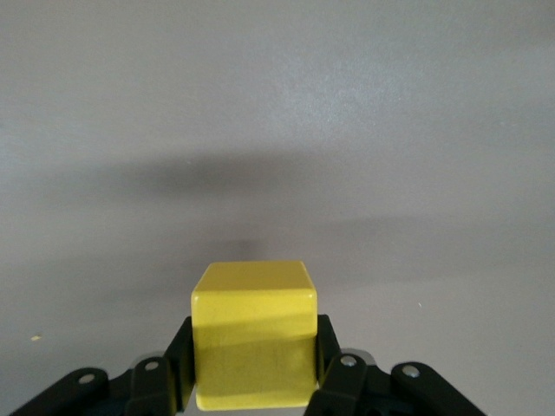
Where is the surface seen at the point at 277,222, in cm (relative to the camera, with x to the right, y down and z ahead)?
(-0.1, 0.9, 24.7)

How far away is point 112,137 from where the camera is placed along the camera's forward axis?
233 millimetres

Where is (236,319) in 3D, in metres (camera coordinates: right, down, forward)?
(-0.016, 0.042, 0.127)

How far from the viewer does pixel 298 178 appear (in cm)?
24.0

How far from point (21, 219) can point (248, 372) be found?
0.222 m

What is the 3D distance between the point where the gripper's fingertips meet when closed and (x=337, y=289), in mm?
109

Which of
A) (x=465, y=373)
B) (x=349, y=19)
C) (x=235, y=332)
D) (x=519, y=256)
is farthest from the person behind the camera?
(x=465, y=373)

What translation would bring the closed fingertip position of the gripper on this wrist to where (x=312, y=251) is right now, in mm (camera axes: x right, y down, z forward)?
(35, -28, 88)

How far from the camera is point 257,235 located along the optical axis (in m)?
0.249

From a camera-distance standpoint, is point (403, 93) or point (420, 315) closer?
point (403, 93)

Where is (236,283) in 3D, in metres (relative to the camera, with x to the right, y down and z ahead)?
(-0.018, 0.030, 0.137)

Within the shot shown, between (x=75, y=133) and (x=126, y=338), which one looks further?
(x=126, y=338)

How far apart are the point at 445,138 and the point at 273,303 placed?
18.0 centimetres

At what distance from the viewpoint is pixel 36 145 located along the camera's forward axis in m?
0.235

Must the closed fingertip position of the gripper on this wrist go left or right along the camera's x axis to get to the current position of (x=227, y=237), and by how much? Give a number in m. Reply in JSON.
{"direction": "left", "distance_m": 0.028}

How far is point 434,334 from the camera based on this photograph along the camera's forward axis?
0.266 m

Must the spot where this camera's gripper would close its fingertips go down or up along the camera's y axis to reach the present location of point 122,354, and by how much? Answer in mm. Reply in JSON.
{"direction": "down", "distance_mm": 58}

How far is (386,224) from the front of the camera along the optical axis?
0.247 m

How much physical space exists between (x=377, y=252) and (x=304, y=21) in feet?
0.554

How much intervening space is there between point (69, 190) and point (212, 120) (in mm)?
116

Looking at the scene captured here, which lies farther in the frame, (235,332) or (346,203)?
(346,203)

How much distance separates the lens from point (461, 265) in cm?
25.3

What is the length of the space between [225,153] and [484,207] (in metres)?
0.191

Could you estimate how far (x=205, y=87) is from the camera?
0.226m

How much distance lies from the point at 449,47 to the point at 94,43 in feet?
0.772

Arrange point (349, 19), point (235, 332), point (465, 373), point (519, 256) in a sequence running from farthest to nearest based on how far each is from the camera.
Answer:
point (465, 373) > point (519, 256) > point (349, 19) > point (235, 332)

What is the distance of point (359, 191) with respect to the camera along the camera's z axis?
24.2 centimetres
